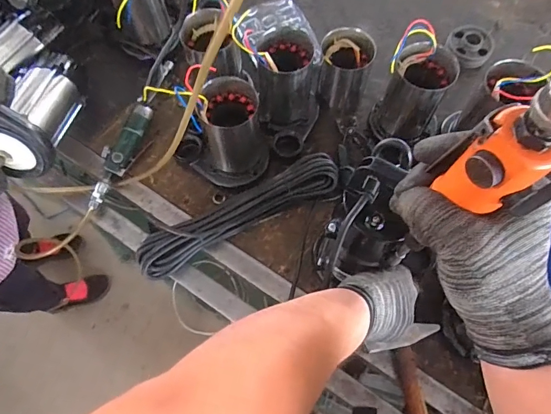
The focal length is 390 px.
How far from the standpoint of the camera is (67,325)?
4.469 ft

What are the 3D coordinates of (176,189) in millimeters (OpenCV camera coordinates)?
(-181, -31, 714)

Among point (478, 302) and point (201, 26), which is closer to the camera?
point (478, 302)

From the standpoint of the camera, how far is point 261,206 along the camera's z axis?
2.160 ft

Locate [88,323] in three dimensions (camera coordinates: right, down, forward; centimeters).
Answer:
(-65.4, 40.8, 137.4)

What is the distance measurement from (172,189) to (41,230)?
1088 mm

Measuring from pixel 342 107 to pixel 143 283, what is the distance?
3.290 ft

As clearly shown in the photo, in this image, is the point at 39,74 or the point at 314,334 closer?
the point at 314,334

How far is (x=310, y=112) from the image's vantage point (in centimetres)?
74.6

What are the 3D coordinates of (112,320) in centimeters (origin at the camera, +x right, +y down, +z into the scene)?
(-57.0, 39.8, 137.5)

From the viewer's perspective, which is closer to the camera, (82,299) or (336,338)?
(336,338)

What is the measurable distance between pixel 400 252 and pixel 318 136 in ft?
1.29

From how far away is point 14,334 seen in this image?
1333 millimetres

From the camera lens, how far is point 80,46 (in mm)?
825

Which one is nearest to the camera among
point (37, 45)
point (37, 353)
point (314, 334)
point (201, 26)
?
point (314, 334)

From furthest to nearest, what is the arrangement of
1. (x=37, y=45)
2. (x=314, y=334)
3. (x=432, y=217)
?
(x=37, y=45), (x=314, y=334), (x=432, y=217)

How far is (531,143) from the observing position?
0.18 m

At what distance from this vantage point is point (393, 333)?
466 millimetres

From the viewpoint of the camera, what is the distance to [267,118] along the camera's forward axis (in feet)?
2.35

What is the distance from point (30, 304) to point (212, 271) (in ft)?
1.90

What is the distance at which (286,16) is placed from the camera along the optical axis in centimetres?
81.8

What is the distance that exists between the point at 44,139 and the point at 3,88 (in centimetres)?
8.9
